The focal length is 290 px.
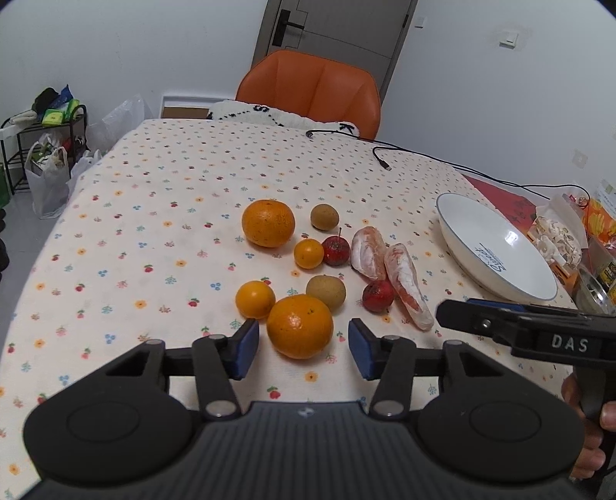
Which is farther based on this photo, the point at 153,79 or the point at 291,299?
the point at 153,79

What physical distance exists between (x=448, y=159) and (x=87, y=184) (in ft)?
4.602

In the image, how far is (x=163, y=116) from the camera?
1345 mm

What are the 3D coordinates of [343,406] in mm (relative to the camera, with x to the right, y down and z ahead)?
(9, 35, 60)

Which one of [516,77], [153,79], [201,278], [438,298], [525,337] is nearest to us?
[525,337]

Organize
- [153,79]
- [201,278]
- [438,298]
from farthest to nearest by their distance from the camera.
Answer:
[153,79], [438,298], [201,278]

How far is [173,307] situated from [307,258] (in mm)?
106

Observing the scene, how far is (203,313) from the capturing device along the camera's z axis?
0.177 metres

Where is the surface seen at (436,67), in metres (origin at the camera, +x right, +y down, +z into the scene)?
(0.708, -1.032, 1.186)

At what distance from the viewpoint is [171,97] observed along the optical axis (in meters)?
1.350

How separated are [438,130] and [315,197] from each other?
128.2cm

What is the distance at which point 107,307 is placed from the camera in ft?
0.508

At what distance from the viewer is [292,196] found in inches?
12.45

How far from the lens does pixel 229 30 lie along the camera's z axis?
3.855 ft

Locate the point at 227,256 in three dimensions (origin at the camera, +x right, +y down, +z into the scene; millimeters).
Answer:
(-62, 0, 221)

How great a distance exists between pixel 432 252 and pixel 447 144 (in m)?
1.189

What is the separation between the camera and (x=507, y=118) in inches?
33.87

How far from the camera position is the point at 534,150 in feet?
2.516

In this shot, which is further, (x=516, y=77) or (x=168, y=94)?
(x=168, y=94)

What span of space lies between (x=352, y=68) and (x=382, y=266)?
90.4cm

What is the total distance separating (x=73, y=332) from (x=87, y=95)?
1.835 meters

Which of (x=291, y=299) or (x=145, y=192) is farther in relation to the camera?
(x=145, y=192)

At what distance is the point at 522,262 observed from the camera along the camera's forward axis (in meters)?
0.335
